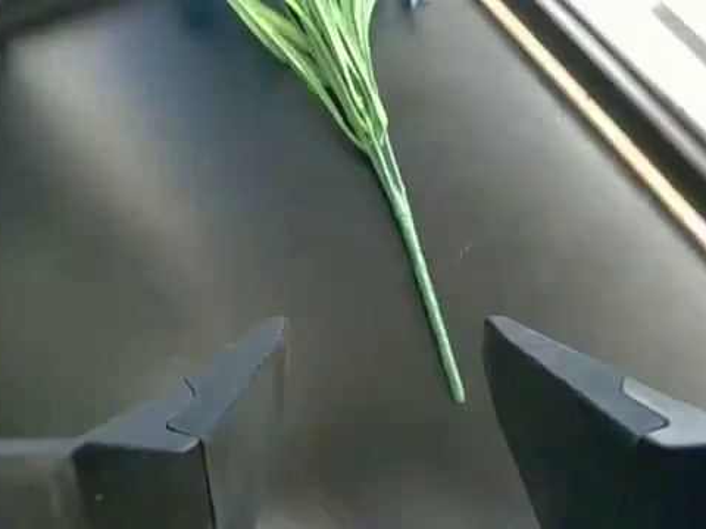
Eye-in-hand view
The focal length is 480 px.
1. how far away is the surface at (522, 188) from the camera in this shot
22.4 cm
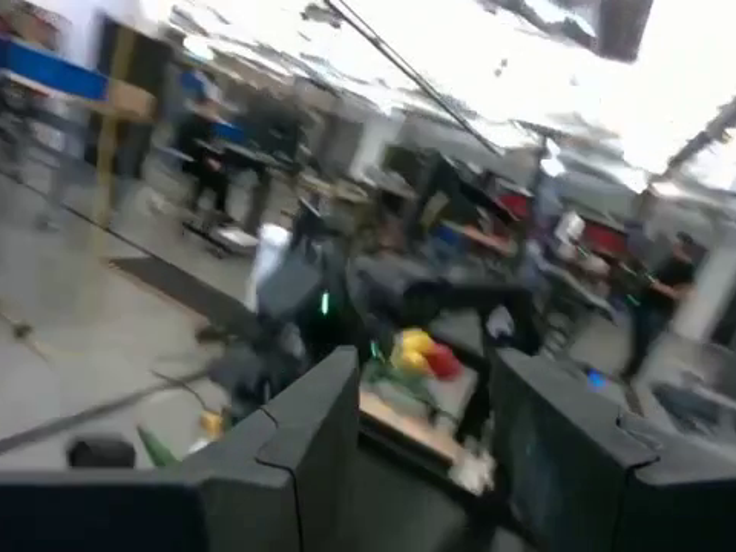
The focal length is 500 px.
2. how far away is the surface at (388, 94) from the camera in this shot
497.8 cm
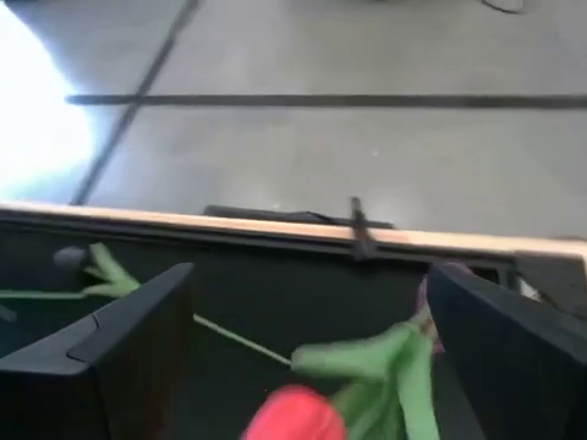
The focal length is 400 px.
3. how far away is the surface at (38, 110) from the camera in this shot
221.7 cm
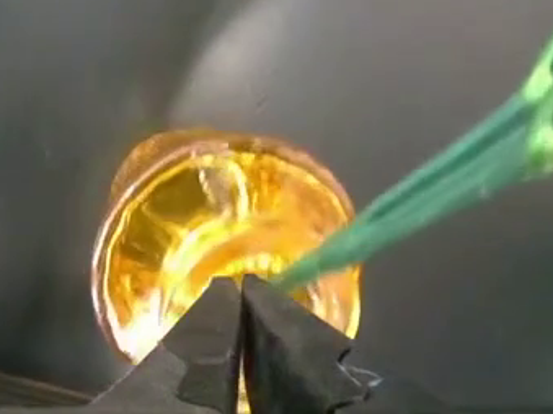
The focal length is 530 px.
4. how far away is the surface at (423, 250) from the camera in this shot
25.2 cm
